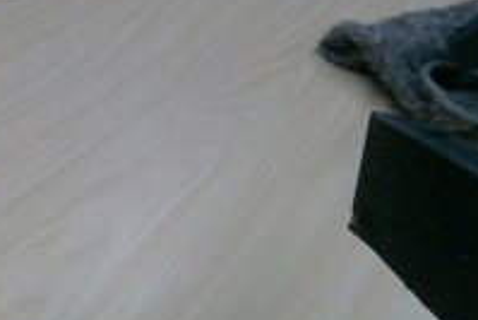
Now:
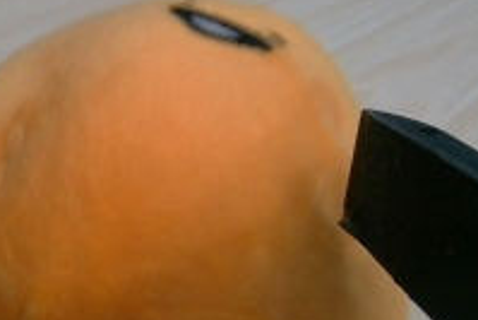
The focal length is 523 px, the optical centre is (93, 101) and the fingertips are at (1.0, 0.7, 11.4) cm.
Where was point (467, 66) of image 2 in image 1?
[163, 179]
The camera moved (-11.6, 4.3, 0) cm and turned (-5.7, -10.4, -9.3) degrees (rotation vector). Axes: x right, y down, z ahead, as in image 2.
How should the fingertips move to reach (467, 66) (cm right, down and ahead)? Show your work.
Same point in image 1: (163, 179)
Lens distortion: small
Without the rotation = (163, 179) rotated by (5.7, 10.4, 9.3) degrees = (252, 147)
Disparity in x = 252 − 467 = -215 px
Pixels from centre = 252 − 93 = 159 px
Depth = (focal length × move right − pixels from centre × move ahead) / disparity = (523 × (-11.6) − 159 × 0) / (-215) = (-6066.8 − 0) / (-215) = -6066.8 / (-215) = 28.2 cm
Right of the camera = (x − centre x) × depth / focal length = (467 − 93) × 28.2 / 523 = 20.2 cm
Down from the camera = (y − centre y) × depth / focal length = (66 − 101) × 28.2 / 523 = -1.9 cm
From the fingertips = (right, down, depth) − fingertips = (20.2, -1.9, 28.2) − (1.0, 0.7, 11.4) = (19.2, -2.6, 16.8) cm
Between the fingers? no
